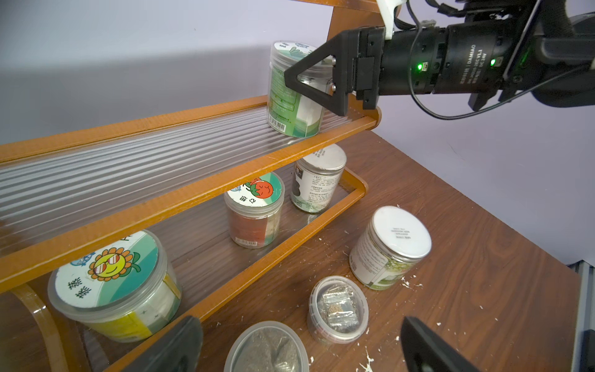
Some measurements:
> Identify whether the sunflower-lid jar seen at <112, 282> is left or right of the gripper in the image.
left
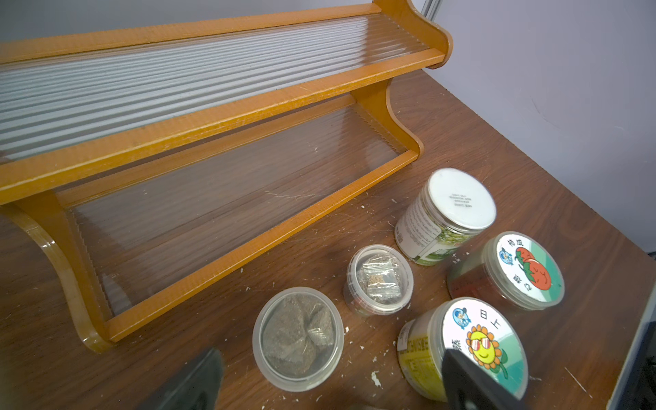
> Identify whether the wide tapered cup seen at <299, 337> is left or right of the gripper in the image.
left
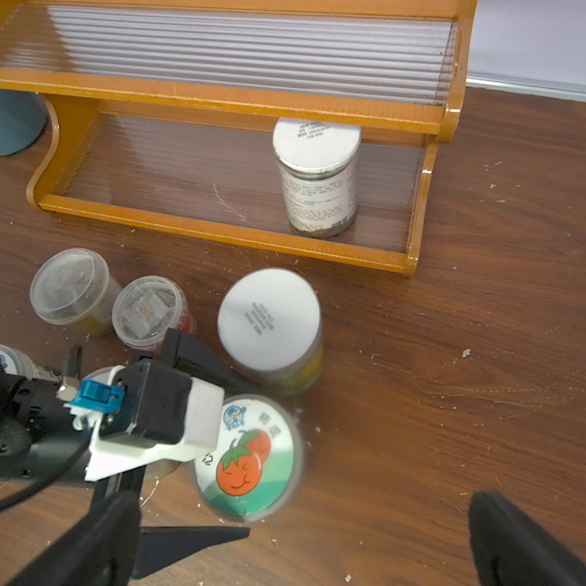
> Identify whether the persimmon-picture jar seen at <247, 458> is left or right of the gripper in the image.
left
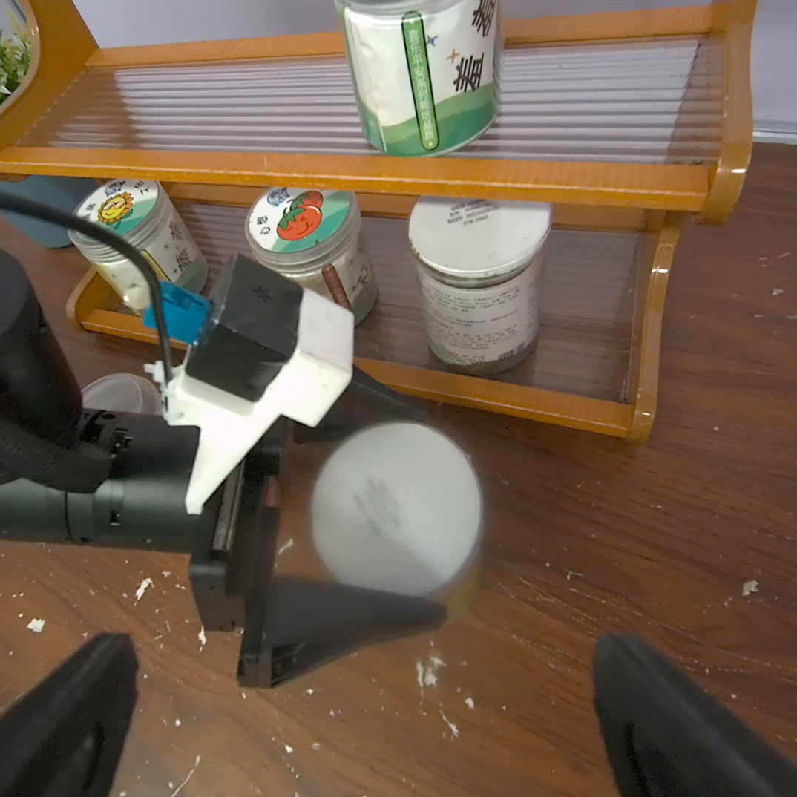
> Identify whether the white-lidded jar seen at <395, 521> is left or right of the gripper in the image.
right
